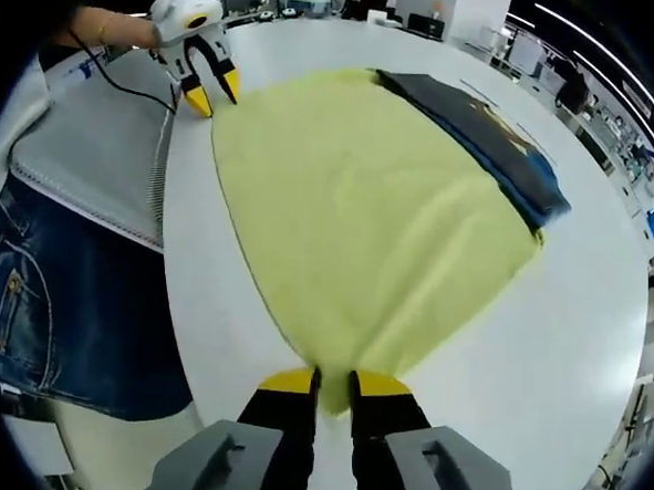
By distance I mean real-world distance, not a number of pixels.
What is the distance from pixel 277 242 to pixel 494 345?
167 millimetres

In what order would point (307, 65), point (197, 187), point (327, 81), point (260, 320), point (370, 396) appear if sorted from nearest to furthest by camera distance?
point (370, 396)
point (260, 320)
point (197, 187)
point (327, 81)
point (307, 65)

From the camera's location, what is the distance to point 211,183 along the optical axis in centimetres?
18.2

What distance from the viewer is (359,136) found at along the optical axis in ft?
0.70

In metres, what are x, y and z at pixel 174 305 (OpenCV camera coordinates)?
(-0.103, 0.039, 0.129)

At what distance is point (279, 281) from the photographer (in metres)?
0.14

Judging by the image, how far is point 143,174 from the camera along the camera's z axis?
0.619 ft

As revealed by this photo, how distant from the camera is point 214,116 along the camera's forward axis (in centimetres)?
24.2

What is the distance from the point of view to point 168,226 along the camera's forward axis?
6.31 inches

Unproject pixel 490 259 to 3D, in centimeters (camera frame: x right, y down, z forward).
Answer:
(12.8, 0.9, 15.2)

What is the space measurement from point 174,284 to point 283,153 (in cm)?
14.3

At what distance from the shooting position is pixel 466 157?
0.21 metres

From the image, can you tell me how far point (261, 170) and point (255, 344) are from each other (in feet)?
0.45

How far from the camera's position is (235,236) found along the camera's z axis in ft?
0.51

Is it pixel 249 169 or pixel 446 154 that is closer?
pixel 249 169

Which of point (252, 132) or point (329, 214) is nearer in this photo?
point (329, 214)

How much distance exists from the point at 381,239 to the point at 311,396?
0.11 metres
